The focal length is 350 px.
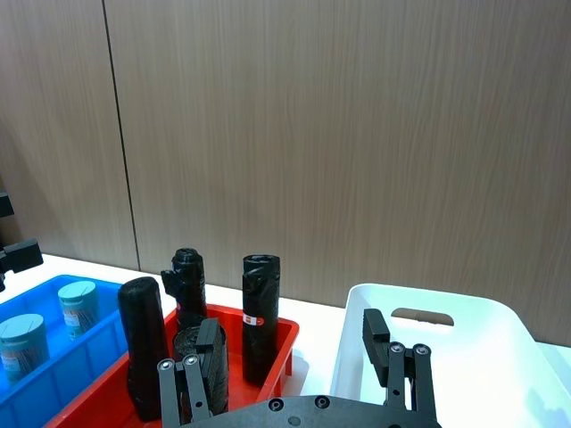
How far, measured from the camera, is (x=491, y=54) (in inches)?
17.58

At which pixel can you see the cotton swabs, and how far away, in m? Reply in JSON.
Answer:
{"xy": [78, 308], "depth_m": 0.496}

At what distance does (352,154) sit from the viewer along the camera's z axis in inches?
21.27

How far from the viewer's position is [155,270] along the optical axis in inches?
28.85

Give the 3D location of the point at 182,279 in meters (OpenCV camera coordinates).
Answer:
(-0.127, 0.081, 0.439)

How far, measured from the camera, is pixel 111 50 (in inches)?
23.86

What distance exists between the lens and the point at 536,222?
48.9 cm

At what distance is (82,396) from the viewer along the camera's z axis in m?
0.34

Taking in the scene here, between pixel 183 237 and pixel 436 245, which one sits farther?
pixel 183 237

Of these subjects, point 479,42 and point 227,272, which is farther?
point 227,272

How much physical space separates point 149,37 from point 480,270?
0.65 meters

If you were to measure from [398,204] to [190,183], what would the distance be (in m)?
0.36

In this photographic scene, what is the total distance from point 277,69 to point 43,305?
1.695ft

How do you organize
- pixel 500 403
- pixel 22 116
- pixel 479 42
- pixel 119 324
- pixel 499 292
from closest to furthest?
pixel 500 403 → pixel 479 42 → pixel 119 324 → pixel 499 292 → pixel 22 116

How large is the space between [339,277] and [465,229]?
0.21 m

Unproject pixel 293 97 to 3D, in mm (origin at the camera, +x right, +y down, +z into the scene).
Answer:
(16, -181, 541)

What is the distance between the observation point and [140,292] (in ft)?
1.16

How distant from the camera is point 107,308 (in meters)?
0.54
